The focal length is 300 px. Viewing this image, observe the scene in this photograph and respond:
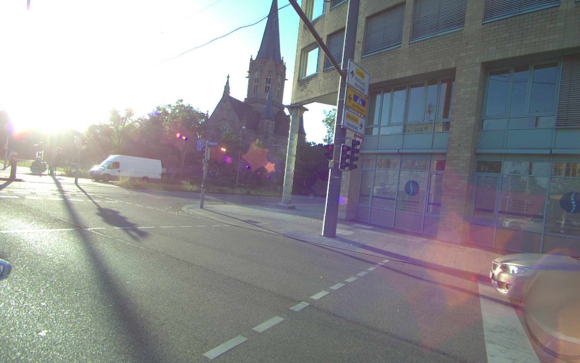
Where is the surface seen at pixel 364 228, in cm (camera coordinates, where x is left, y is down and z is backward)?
(-336, 171, -1376)

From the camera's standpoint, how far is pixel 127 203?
14.0 m

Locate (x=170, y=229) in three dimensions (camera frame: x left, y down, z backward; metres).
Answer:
(3.57, 1.12, -8.84)

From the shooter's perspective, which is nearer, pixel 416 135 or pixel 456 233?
pixel 456 233

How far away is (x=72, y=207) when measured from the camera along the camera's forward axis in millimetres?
10384

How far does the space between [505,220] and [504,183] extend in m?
1.38

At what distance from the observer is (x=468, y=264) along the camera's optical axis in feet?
27.3

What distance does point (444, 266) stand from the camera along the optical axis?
7.83 metres

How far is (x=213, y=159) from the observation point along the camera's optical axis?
2028 inches

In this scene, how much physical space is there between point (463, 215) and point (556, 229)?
9.22 ft

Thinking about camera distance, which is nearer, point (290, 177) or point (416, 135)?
point (416, 135)

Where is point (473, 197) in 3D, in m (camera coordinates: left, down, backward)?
(-7.31, 0.30, -11.95)

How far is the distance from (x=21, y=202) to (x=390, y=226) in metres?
14.5

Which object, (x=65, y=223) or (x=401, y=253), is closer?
(x=65, y=223)

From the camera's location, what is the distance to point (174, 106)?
4503cm

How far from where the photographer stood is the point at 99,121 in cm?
7975

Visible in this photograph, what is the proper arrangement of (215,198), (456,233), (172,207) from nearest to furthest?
(456,233) < (172,207) < (215,198)

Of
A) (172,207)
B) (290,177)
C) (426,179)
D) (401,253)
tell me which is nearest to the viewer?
(401,253)

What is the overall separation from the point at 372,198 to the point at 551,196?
6942 millimetres

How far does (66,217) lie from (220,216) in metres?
6.01

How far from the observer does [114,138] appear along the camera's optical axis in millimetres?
78708

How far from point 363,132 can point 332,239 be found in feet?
13.1

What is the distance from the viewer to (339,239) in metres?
10.4
